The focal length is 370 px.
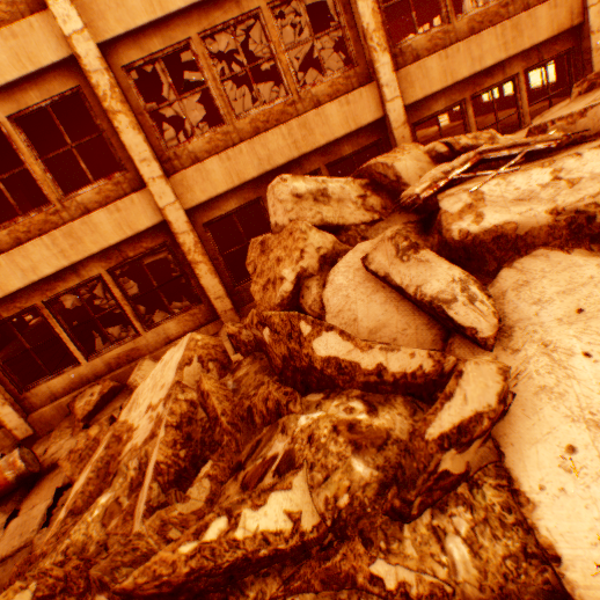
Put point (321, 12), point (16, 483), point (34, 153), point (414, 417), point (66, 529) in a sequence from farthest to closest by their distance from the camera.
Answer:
point (321, 12)
point (34, 153)
point (16, 483)
point (66, 529)
point (414, 417)

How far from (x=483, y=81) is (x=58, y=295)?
10115mm

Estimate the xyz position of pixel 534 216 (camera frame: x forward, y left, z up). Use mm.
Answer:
(4261, -2598, 932)

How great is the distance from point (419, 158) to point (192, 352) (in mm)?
5233

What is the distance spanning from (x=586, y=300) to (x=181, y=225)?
6434 millimetres

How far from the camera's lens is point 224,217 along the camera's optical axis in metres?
7.73

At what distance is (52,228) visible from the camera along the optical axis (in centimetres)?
686

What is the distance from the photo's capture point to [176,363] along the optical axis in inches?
201

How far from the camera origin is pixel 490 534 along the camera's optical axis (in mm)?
2622

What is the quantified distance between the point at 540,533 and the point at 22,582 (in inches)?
159

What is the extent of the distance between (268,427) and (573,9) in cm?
1080

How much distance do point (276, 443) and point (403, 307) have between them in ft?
7.39

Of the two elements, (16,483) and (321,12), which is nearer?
(16,483)

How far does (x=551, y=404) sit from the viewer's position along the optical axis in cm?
312

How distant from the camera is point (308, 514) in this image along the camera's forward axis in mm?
2803

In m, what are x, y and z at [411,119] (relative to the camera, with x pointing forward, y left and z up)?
(8.18, -2.39, 3.89)

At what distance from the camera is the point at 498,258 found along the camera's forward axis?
4.51 metres

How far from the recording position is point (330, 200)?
21.2 ft

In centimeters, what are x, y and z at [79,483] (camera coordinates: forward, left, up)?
(468, 289, -240)

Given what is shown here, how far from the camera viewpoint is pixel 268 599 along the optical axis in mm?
2503

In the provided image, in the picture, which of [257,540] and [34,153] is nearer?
[257,540]

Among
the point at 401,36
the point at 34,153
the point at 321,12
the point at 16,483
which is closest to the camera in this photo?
the point at 16,483

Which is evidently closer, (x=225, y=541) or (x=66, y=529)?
(x=225, y=541)
